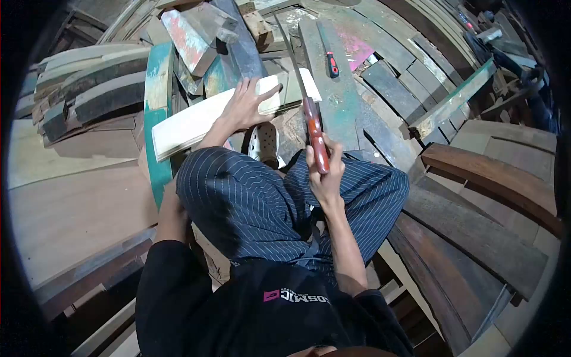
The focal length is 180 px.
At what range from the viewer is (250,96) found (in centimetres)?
38.5

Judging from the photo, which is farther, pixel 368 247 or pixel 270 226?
pixel 368 247

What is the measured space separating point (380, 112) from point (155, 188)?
2.884 feet

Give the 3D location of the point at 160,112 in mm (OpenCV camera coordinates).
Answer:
(-443, -221, 481)

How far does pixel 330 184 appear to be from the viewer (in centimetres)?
33.1

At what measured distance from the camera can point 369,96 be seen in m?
0.617

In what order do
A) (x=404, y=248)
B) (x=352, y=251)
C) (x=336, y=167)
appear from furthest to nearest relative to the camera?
(x=404, y=248)
(x=352, y=251)
(x=336, y=167)

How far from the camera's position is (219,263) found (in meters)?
0.676

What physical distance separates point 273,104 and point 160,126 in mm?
311

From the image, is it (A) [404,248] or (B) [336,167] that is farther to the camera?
(A) [404,248]

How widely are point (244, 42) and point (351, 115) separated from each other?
0.451 m

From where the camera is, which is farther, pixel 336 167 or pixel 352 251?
pixel 352 251

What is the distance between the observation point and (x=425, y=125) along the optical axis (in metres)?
0.519

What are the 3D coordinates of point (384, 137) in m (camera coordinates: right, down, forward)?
(0.356, -0.149, 0.611)

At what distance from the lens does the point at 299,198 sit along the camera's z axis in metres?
0.515

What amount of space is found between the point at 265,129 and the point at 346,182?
11.76 inches

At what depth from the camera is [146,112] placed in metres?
0.463

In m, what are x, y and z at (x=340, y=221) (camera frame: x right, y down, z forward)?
(0.104, 0.091, 0.358)

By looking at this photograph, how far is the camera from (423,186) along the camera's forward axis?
0.528 m

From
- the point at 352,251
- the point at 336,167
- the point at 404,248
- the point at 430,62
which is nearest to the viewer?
the point at 336,167

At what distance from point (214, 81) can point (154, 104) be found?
0.249 m

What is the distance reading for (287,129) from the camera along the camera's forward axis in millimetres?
651

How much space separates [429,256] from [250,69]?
0.736 m
